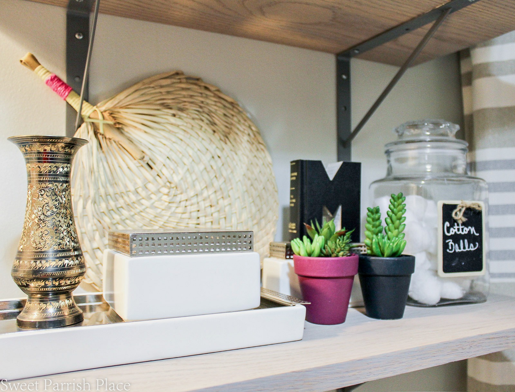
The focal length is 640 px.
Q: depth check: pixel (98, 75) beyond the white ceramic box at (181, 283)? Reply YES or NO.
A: YES
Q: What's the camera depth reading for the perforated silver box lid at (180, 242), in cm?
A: 63.5 centimetres
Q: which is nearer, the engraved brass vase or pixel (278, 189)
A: The engraved brass vase
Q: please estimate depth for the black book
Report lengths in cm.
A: 85.3 centimetres
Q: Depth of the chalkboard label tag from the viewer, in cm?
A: 81.9 centimetres
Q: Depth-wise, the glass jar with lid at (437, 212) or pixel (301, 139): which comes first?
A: The glass jar with lid at (437, 212)
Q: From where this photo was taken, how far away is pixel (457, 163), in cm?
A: 87.7 centimetres
